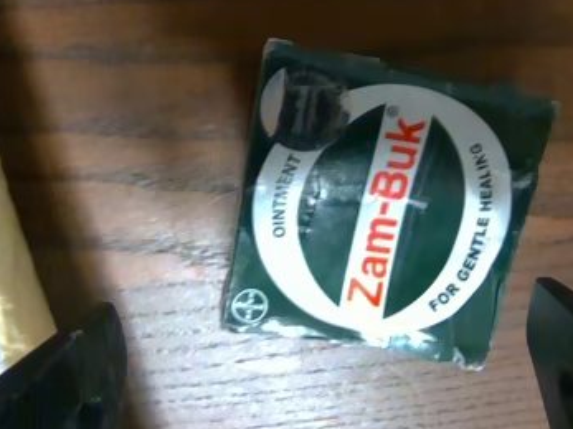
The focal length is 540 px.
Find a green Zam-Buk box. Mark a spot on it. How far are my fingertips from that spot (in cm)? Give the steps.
Where the fingertips would meet: pixel (307, 339), depth ≈ 9.5 cm
Green Zam-Buk box: pixel (397, 154), depth ≈ 11.1 cm
Forward = object depth - fingertip depth = 11.1 - 9.5 = 1.6 cm
Right of the fingertips ≈ 1.8 cm
Down from the fingertips ≈ -3.2 cm
Straight-line distance = √(forward² + right² + down²) = √(1.6² + 1.8² + (-3.2)²) = 4.0 cm
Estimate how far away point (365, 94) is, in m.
0.108
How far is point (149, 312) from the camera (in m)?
0.141
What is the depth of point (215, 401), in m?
0.148
